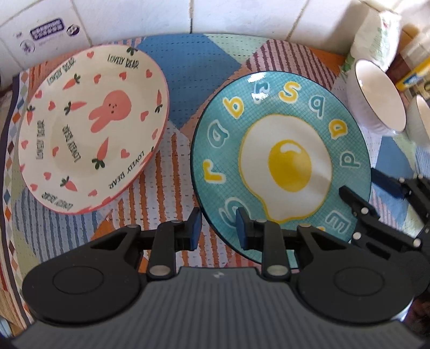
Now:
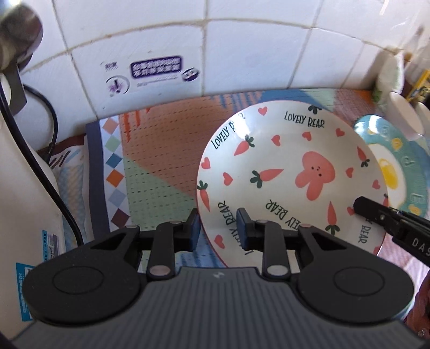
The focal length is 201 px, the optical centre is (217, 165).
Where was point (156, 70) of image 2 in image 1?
[47, 32]
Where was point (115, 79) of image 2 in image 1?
[25, 42]
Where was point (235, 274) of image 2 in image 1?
on the gripper
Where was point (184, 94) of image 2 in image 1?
[75, 46]
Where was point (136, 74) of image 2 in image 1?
[35, 37]
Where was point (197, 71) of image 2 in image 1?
[77, 26]
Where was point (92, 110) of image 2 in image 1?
[18, 64]
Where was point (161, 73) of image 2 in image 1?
[51, 33]
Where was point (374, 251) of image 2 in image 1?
hidden
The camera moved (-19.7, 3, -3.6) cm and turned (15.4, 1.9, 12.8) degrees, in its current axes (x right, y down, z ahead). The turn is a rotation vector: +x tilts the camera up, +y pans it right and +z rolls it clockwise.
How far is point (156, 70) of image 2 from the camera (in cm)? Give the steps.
In image 1: (47, 32)
Lens distortion: too large to triangulate
Depth: about 21.2 cm
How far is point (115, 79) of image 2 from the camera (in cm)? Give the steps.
In image 1: (25, 42)
Lens distortion: too large to triangulate
Depth: about 20.0 cm
